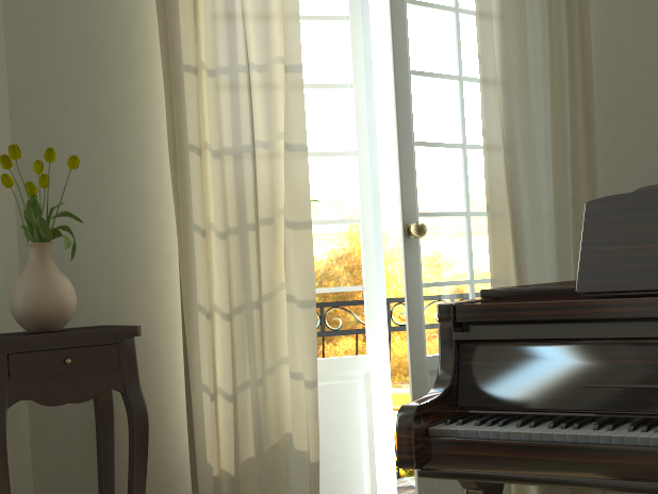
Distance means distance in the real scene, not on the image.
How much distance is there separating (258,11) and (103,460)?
172 centimetres

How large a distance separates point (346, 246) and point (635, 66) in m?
1.46

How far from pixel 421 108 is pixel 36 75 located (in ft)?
4.84

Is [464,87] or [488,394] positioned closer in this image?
[488,394]

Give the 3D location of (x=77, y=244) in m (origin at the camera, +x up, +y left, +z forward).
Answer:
(0.01, 0.92, 3.57)

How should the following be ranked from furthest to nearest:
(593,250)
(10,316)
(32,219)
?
1. (10,316)
2. (32,219)
3. (593,250)

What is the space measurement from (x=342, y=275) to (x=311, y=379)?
681mm

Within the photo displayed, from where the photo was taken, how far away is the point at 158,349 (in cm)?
360

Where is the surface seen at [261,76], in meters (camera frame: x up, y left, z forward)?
(0.63, 0.25, 3.54)

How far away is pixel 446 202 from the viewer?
3945mm

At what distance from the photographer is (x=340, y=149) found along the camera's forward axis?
4.08 m

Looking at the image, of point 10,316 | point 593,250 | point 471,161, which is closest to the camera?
point 593,250

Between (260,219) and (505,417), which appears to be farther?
(260,219)

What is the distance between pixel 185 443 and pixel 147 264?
2.27ft

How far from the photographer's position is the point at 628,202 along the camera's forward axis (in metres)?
2.42

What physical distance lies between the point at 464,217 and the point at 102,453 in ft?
5.68

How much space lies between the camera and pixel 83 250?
11.7ft

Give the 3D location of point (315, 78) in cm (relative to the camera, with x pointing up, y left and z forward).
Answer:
(72, 5, 407)

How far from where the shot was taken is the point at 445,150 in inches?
156

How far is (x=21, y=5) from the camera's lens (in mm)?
3572

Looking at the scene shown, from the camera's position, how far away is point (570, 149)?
149 inches

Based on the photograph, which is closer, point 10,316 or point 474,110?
point 10,316

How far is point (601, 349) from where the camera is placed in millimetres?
2316
